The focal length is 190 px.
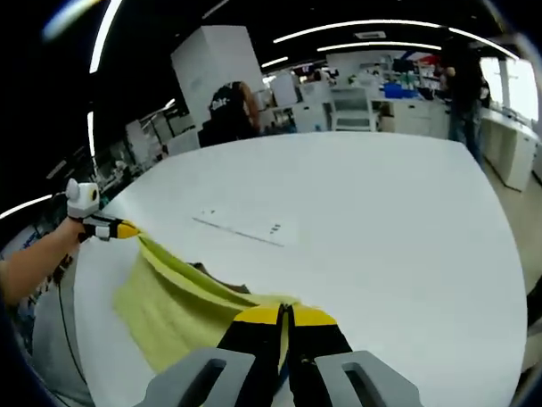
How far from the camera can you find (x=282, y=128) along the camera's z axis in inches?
98.92

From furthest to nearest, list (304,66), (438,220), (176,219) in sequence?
(304,66) > (176,219) > (438,220)

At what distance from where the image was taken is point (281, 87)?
6.781 feet

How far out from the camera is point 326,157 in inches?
21.33

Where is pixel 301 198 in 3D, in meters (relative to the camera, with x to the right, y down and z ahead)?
(0.067, -0.011, 0.406)

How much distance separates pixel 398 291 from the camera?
0.582ft

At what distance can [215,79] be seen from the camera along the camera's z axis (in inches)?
95.50

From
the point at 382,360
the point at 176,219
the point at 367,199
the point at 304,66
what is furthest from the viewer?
the point at 304,66

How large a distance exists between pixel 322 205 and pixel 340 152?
0.900 feet

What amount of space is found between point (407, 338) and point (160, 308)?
345mm

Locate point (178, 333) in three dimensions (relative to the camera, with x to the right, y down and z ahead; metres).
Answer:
(-0.128, 0.173, 0.190)

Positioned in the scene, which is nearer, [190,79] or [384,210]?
[384,210]

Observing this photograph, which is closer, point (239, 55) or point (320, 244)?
point (320, 244)

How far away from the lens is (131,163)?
399.7 centimetres

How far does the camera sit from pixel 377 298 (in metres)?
0.184

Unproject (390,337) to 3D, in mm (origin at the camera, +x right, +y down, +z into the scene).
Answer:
(131, 146, 137)

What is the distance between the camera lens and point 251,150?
0.827 metres

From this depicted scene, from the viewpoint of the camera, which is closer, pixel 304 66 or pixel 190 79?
pixel 190 79

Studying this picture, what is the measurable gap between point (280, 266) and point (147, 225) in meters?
0.527

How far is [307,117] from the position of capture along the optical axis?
6.632ft

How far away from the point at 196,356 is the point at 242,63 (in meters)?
3.570

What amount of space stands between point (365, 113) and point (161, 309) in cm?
209.3

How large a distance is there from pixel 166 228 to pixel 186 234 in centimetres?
11.9
